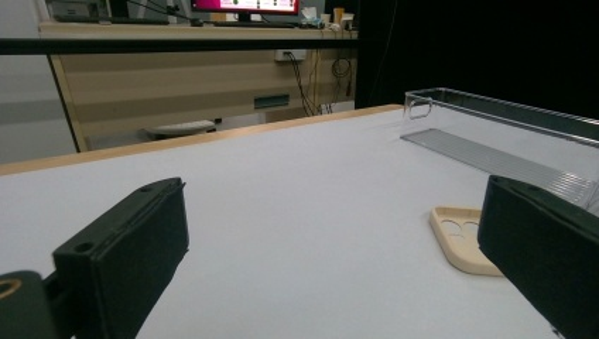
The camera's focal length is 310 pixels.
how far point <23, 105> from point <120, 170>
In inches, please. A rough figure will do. 44 in
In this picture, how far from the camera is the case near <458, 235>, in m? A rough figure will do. 0.27 m
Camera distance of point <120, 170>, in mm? 367 mm
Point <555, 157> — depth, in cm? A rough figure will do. 37 cm
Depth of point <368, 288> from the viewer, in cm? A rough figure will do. 22 cm
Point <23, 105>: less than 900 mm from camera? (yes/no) No
